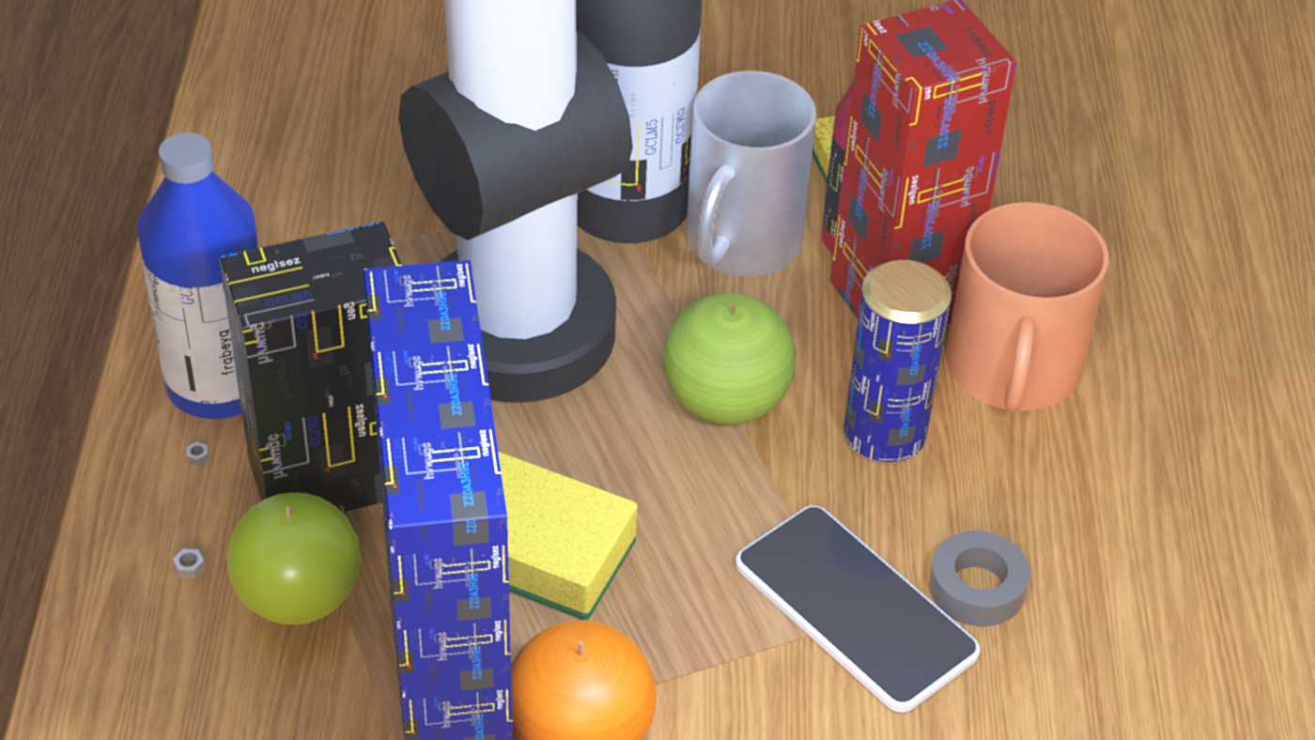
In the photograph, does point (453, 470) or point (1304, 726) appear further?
point (1304, 726)

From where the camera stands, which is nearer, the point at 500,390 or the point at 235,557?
the point at 235,557

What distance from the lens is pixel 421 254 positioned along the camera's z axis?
158.9 centimetres

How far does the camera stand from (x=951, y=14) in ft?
4.71

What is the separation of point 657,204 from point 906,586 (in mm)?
340

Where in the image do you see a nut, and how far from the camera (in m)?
[186,558], 1.399 m

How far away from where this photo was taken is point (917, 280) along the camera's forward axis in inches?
54.97

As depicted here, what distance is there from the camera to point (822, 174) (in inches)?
65.24

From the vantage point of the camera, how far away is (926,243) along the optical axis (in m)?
1.49

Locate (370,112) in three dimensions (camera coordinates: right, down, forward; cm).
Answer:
(-20.8, -18.7, 169.1)

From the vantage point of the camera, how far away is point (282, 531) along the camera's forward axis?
1329 mm

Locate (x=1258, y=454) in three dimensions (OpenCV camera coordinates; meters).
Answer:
(0.383, 0.054, 1.490)

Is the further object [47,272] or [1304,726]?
[47,272]

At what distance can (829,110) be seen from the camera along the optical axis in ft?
5.61

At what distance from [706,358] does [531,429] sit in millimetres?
127

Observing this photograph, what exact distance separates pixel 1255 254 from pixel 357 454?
25.45 inches

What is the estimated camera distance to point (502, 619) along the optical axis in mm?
1132

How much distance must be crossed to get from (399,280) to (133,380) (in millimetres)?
386
